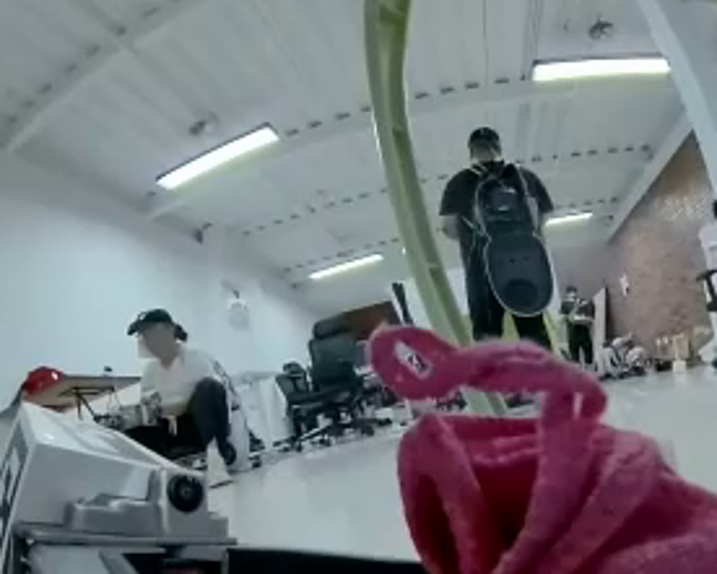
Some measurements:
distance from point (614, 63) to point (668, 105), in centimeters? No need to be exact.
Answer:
Around 158 centimeters.
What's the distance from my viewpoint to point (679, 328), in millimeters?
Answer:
Its depth is about 3779 millimeters.
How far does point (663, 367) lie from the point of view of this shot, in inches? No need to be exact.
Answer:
It's 125 inches away.
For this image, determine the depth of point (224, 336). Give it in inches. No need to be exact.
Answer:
Roughly 197 inches from the viewpoint.
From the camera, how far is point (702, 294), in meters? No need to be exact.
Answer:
3.21 meters from the camera.
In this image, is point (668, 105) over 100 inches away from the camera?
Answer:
Yes.
